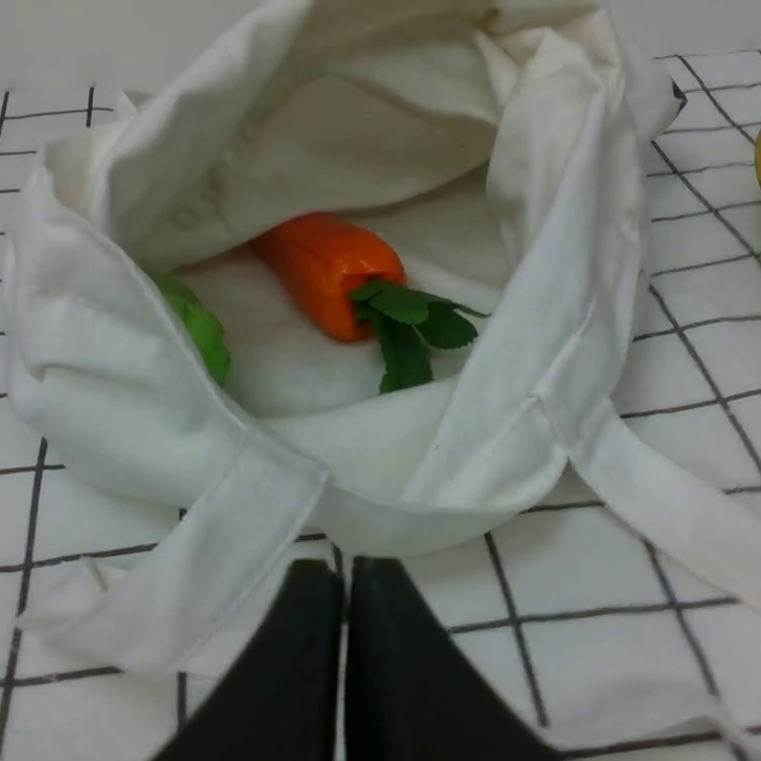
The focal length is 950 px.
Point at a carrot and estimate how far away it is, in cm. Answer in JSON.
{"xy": [327, 255], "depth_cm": 35.8}
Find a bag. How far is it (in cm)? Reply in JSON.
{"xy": [449, 119], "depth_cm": 35.2}
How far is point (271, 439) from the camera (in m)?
0.223
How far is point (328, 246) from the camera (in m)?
0.363
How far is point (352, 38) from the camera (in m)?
0.319
